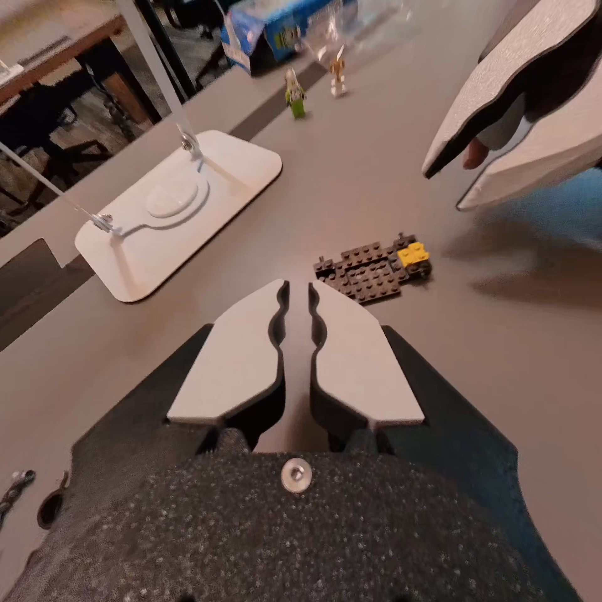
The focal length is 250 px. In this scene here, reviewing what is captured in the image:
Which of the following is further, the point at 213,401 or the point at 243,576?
the point at 213,401

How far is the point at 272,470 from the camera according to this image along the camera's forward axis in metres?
0.050

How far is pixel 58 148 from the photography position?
1.611 meters

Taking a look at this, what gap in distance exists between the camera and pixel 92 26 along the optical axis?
3.293 ft

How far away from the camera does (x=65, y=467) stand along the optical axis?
180 millimetres

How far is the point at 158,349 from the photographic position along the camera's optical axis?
20.9cm

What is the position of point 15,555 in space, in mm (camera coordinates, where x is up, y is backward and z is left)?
(-161, -161, 182)

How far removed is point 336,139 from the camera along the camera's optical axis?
282 millimetres

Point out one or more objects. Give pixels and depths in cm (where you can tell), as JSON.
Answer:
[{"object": "blue box", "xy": [257, 35], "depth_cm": 36.1}, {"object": "yellow brick", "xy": [413, 254], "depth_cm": 18.5}, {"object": "black lego chassis", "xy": [365, 272], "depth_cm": 19.9}, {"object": "clear bag", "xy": [361, 32]}]

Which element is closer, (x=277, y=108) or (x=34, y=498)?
(x=34, y=498)

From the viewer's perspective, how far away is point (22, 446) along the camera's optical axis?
0.195 metres

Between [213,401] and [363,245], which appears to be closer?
[213,401]

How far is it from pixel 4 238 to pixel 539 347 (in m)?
0.586

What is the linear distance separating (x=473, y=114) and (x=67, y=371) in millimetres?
344

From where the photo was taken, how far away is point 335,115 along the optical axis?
30.3 centimetres

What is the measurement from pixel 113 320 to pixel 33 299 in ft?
0.403

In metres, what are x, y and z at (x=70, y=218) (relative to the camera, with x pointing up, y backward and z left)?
(0.108, -0.330, 0.302)

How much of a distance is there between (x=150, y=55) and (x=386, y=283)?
0.960ft
